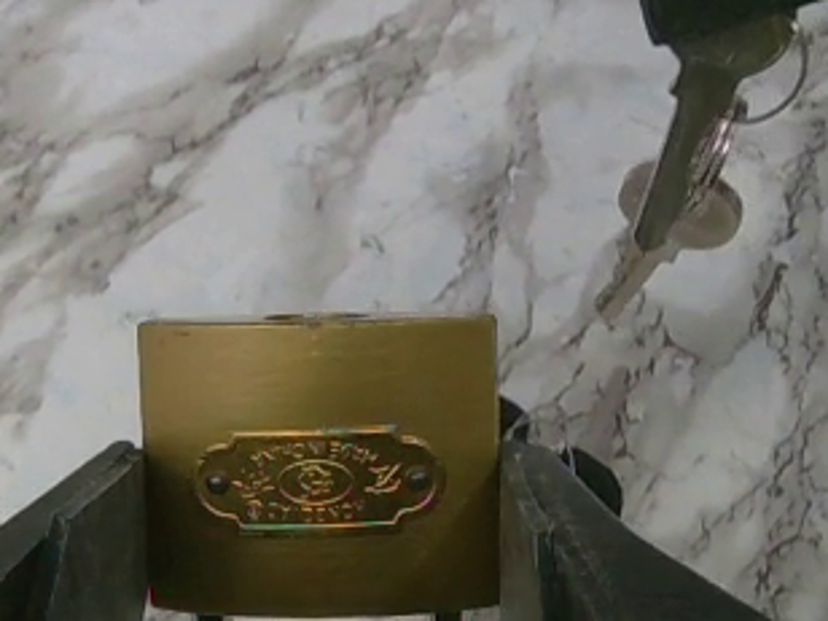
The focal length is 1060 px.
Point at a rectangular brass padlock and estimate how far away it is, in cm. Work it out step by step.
Position in the image: (321, 447)
Endpoints: (146, 467), (495, 467)
Apparent size = 495 - 146 = 349 px
Real size ≈ 4.6 cm
Depth = focal length × real size / apparent size = 1060 × 4.6 / 349 = 14.0 cm
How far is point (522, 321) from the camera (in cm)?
33.0
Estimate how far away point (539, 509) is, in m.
0.118
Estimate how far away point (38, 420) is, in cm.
31.8
